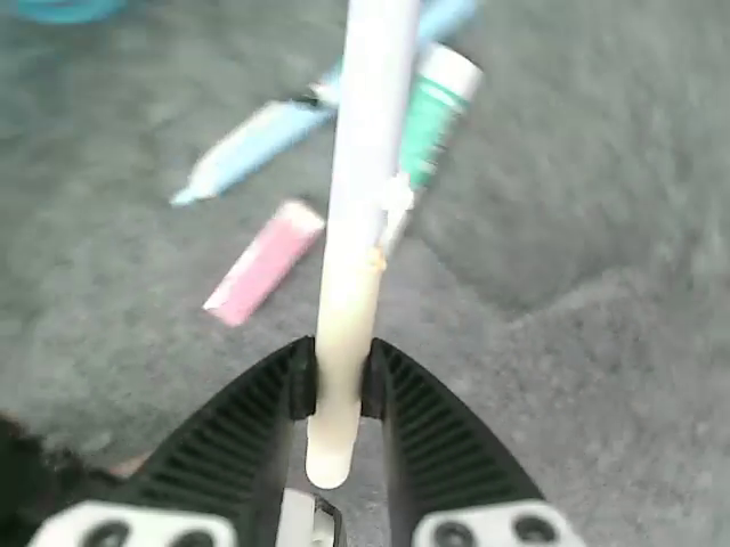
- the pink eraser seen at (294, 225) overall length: 2.4 in
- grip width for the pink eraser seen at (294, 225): 0.7 in
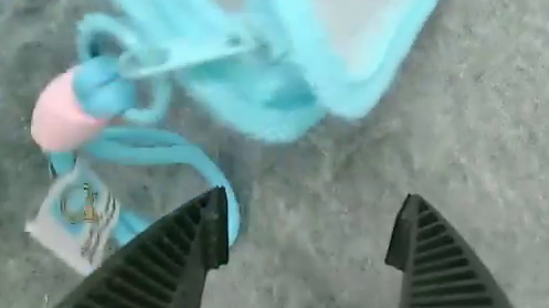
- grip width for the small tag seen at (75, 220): 1.1 in
